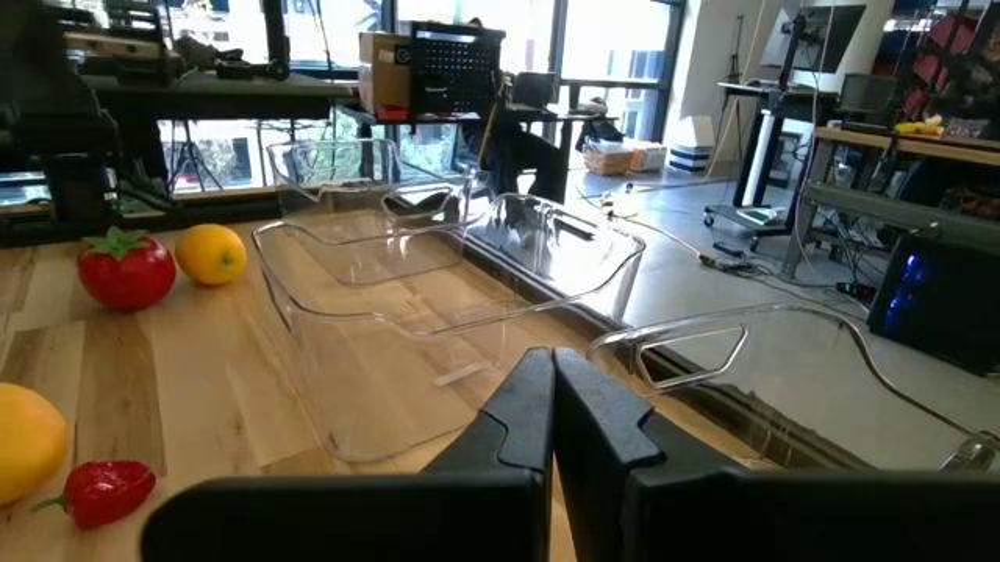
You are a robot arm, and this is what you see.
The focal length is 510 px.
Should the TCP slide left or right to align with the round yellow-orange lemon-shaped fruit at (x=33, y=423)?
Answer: left
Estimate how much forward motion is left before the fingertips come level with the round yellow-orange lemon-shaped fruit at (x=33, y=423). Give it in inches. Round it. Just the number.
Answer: 5
